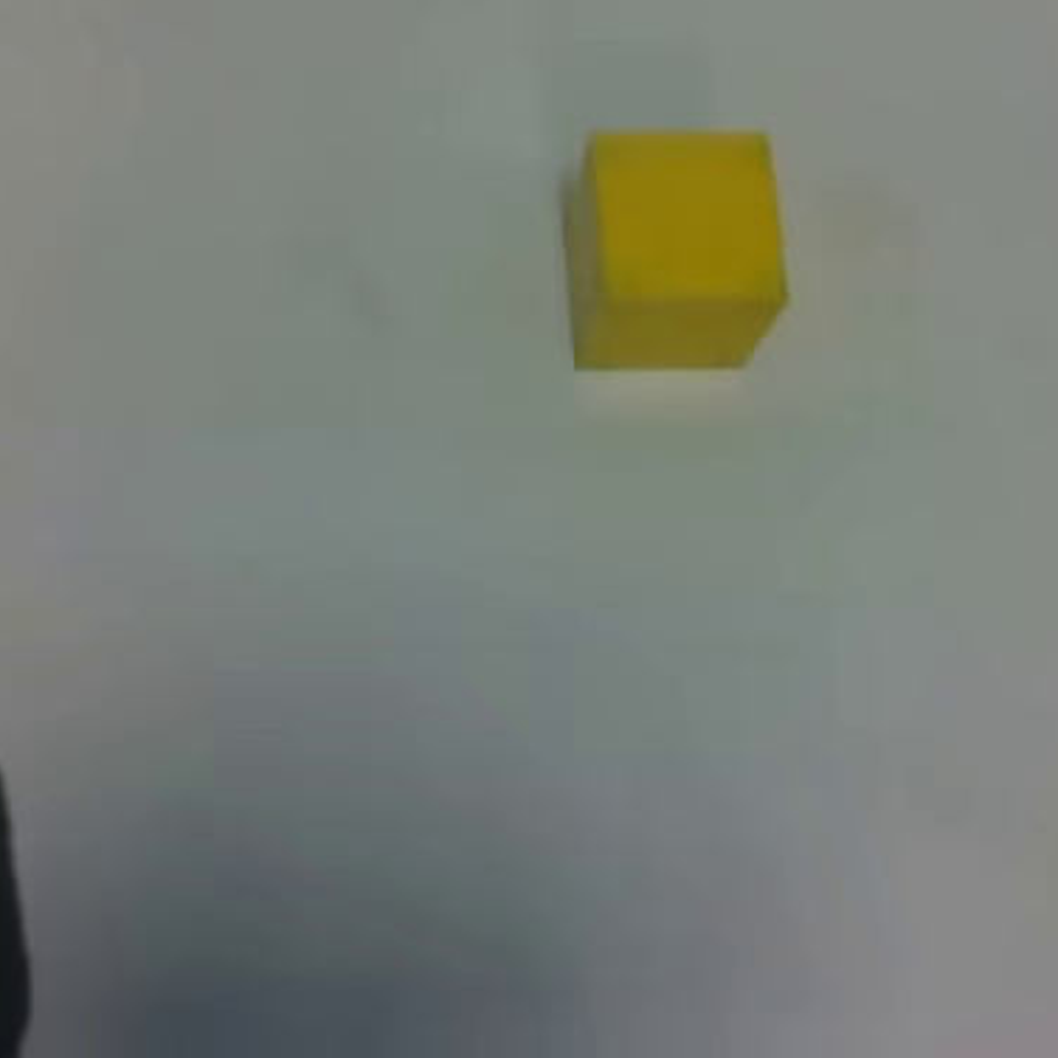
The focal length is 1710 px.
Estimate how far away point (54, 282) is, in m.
0.356
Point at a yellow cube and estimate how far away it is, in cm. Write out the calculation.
Location: (676, 271)
Opposite edges: (676, 133), (676, 367)
Apparent size = 367 - 133 = 234 px
True size ≈ 4.9 cm
Distance from the camera = focal length × true size / apparent size = 1710 × 4.9 / 234 = 35.8 cm
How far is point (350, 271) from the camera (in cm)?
36.3
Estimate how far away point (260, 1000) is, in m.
0.311
